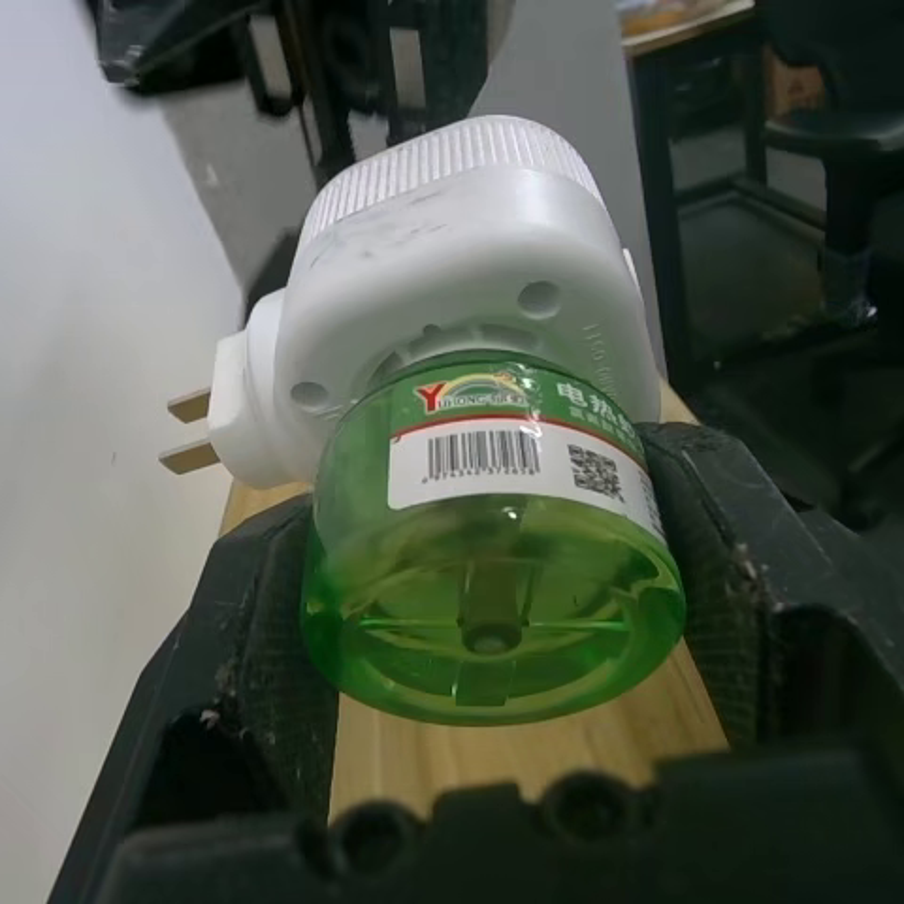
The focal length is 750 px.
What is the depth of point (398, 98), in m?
0.16
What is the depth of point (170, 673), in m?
0.07
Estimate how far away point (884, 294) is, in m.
0.90
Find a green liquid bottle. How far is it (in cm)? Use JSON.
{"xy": [494, 584], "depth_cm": 7.6}
